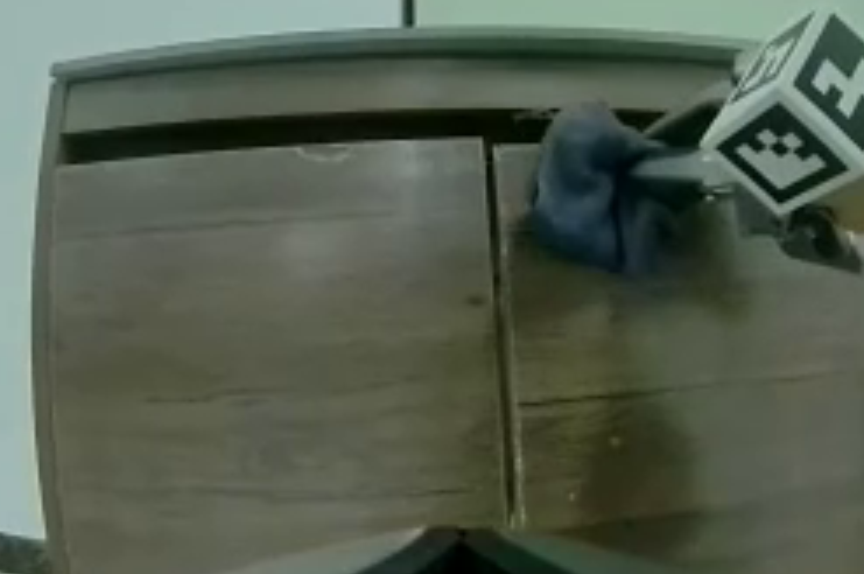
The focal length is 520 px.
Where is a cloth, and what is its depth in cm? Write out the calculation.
Pixel: (592, 215)
Edge pixels: (589, 263), (623, 127)
Size in pixels = √((623 - 589)² + (263 - 127)²) = 140 px
Physical size ≈ 10.1 cm
Distance = focal length · physical size / size in pixels = 520 · 10.1 / 140 = 37.5 cm
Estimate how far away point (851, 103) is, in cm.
21.3
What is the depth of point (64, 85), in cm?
38.7
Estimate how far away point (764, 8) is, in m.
1.20
